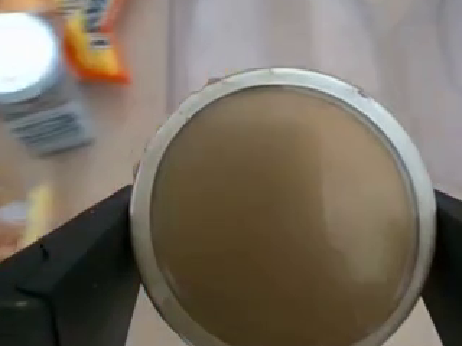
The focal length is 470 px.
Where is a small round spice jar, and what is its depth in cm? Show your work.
Position in the image: (279, 219)
Endpoints: (132, 223), (435, 223)
Apparent size = 435 - 132 = 303 px
Physical size ≈ 5.7 cm
Depth = focal length * physical size / apparent size = 470 * 5.7 / 303 = 8.8 cm
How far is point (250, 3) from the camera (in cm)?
37.5
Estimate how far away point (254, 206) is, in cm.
8.8
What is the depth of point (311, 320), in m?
0.085
